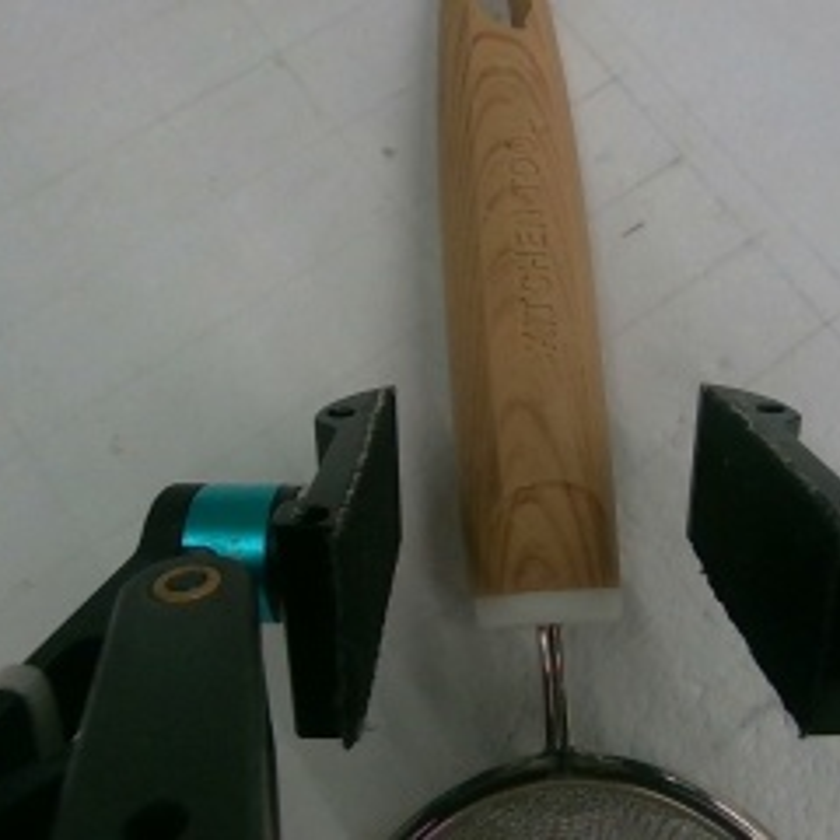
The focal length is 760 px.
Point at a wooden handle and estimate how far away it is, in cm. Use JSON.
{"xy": [516, 260], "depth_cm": 11.0}
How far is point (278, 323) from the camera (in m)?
0.13
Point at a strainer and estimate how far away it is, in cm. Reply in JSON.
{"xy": [579, 796], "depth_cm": 9.8}
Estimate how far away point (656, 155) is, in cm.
13.7
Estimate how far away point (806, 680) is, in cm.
7.5
